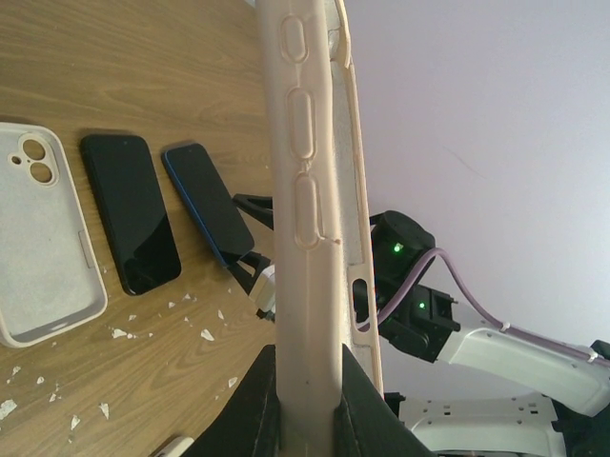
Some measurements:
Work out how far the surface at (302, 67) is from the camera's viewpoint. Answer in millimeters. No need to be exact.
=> roughly 67 millimetres
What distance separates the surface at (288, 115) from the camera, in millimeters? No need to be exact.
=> roughly 67 millimetres
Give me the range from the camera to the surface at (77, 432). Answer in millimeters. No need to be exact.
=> roughly 268 millimetres
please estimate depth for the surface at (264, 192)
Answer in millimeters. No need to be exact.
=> roughly 604 millimetres
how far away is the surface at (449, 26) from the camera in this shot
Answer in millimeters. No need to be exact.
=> roughly 682 millimetres
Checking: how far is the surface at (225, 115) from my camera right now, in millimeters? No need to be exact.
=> roughly 540 millimetres
